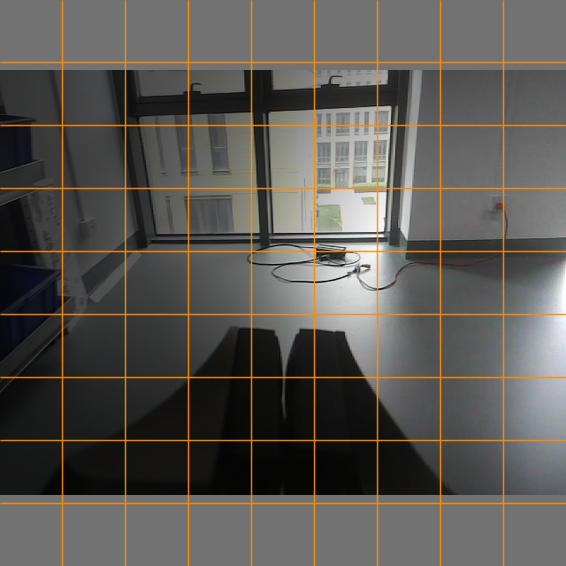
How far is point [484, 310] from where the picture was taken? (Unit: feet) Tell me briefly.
6.4 feet from the camera.
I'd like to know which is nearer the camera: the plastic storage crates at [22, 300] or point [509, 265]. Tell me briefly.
Looks like the plastic storage crates at [22, 300].
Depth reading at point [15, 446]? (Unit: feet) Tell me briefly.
Close to 4.7 feet.
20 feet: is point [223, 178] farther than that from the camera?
No
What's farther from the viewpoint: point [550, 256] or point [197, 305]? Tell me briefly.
I think point [550, 256].
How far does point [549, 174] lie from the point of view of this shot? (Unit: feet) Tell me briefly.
7.6 feet from the camera.
